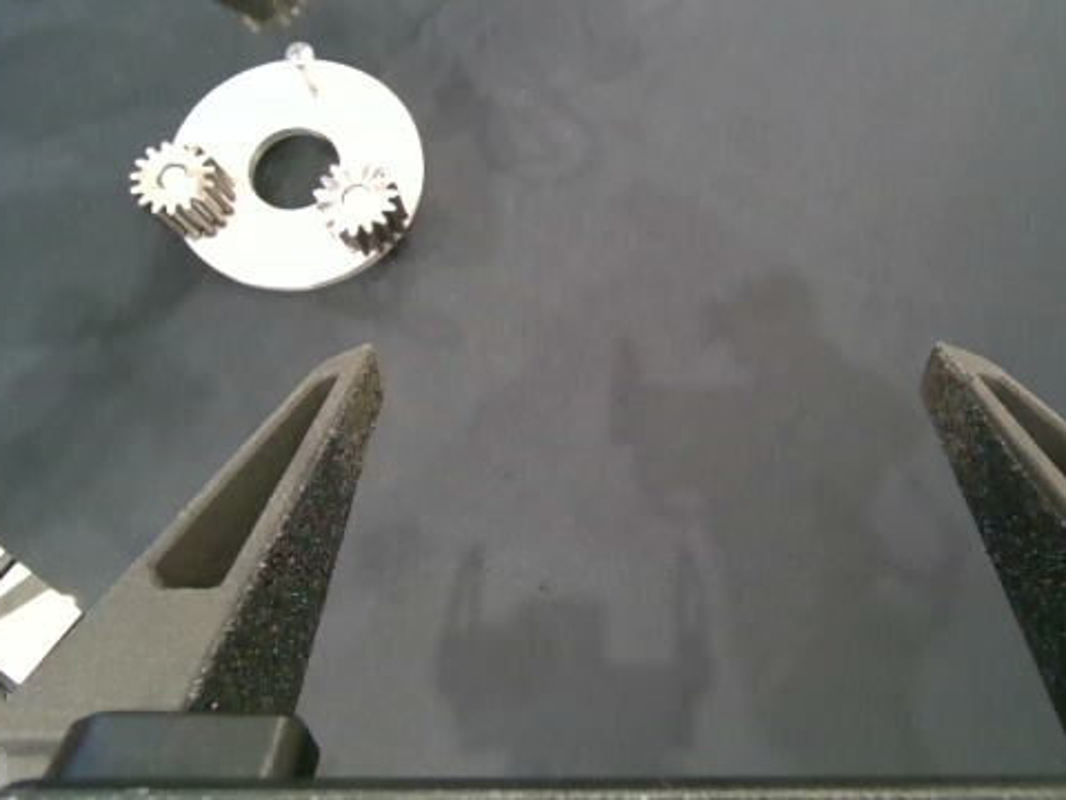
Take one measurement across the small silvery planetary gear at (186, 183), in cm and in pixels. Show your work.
Physical span ≈ 4.0 cm
Opposite edges: (161, 218), (207, 155)
Span in pixels = √((207 − 161)² + (218 − 155)²) = 78 px
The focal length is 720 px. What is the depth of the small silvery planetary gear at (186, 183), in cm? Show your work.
Distance = focal length × physical span / span in pixels = 720 × 4.0 / 78 = 36.9 cm
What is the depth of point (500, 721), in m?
0.340
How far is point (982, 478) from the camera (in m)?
0.107
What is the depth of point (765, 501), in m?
0.368
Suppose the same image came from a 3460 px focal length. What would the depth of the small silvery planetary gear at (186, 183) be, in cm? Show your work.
Distance = focal length × physical span / span in pixels = 3460 × 4.0 / 78 = 177.4 cm
